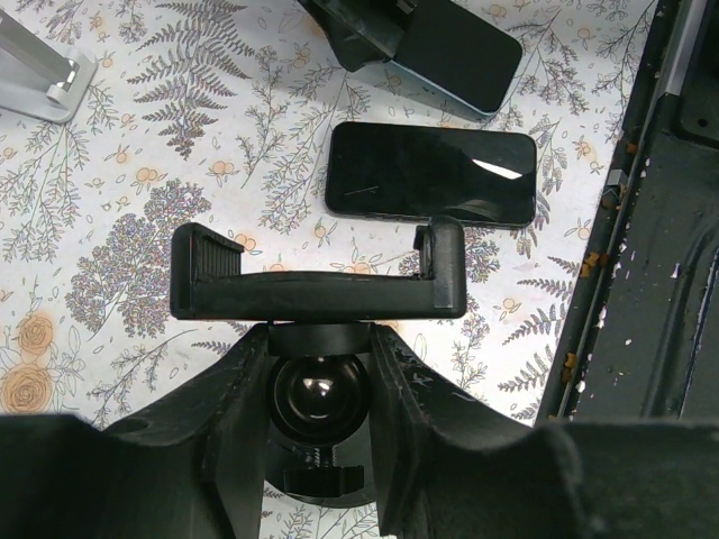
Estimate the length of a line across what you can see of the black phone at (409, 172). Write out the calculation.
Actual span ≈ 14.7 cm
Opposite edges: (328, 166), (535, 182)
Span in pixels = sqrt((535 - 328)^2 + (182 - 166)^2) = 208 px
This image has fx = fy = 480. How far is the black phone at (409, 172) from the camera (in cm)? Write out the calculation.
Depth = focal length * actual span / span in pixels = 480 * 14.7 / 208 = 33.9 cm
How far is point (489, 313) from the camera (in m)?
0.327
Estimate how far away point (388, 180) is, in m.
0.345
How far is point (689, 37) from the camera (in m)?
0.356
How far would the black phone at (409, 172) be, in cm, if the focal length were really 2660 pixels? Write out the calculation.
Depth = focal length * actual span / span in pixels = 2660 * 14.7 / 208 = 188.0 cm
